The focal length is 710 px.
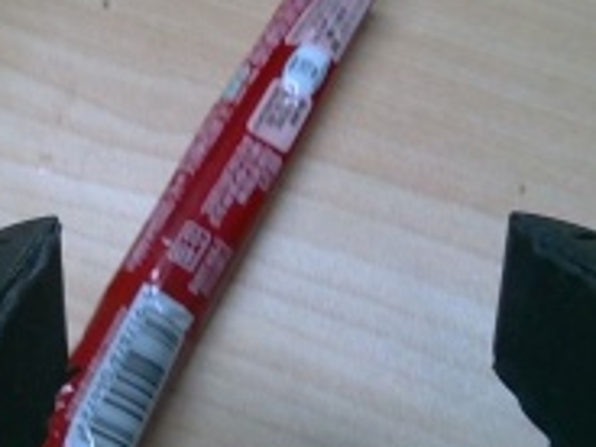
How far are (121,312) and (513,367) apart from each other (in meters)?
0.07

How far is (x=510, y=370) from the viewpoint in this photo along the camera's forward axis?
0.322ft

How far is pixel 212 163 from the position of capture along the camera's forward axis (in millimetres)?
152

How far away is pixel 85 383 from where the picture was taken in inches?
4.95

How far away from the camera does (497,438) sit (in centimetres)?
13.6

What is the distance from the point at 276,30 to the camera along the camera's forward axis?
0.18 m

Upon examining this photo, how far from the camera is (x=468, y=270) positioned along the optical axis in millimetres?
155

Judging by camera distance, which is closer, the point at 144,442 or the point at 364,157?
the point at 144,442

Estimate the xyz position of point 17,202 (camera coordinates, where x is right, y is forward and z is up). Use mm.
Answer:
(-67, 162, 5)

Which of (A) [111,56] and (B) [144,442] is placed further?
(A) [111,56]

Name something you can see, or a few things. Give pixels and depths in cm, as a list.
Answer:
- red stick sachet [218, 221]: 14.5 cm

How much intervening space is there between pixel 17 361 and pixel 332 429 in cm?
7.6

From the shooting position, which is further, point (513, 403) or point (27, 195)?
point (27, 195)

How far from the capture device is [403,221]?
0.16 metres

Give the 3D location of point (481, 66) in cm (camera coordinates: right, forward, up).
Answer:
(4.6, 18.6, 4.1)

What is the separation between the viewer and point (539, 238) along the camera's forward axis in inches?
3.64

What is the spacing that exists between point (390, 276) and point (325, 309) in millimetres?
16

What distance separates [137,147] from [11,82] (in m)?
0.04
